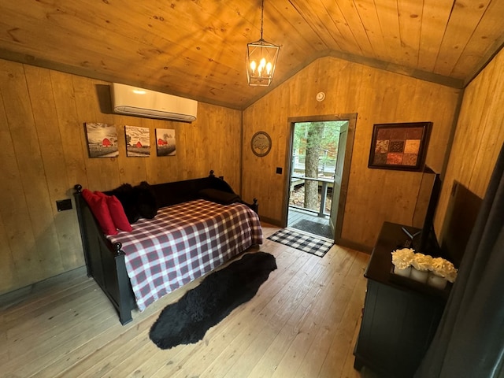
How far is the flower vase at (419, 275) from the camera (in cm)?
116.3
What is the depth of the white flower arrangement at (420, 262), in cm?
114.6
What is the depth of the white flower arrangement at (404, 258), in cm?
120.6
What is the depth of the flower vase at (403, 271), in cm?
120.0
